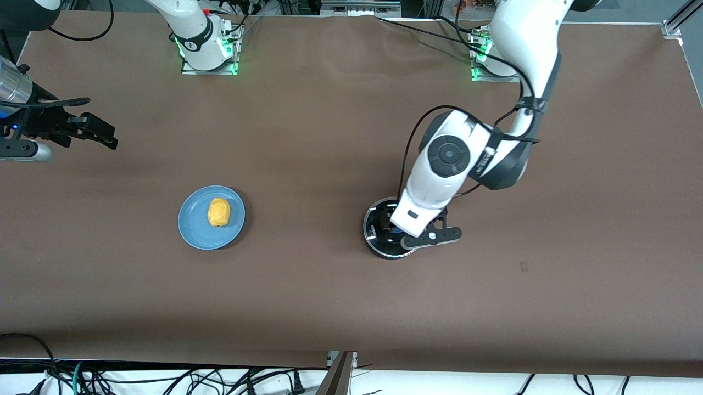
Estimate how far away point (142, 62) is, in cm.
127.1
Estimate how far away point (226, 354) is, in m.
0.967
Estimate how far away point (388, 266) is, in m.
1.041
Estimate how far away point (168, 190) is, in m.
1.118
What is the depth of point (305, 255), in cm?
105.0
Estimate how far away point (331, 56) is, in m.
1.266
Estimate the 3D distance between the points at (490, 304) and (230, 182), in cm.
85.4
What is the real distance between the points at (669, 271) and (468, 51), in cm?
92.7
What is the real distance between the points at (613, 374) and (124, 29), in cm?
192.6
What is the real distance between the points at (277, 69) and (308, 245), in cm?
63.8
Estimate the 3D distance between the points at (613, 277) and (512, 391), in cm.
44.5
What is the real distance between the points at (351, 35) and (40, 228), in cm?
118.0
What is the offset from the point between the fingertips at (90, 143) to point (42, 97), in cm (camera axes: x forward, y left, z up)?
-14.6, -3.4, 4.8
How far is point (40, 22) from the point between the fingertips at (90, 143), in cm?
28.0
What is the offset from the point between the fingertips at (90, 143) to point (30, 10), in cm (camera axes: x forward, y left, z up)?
-25.1, -11.0, 12.5
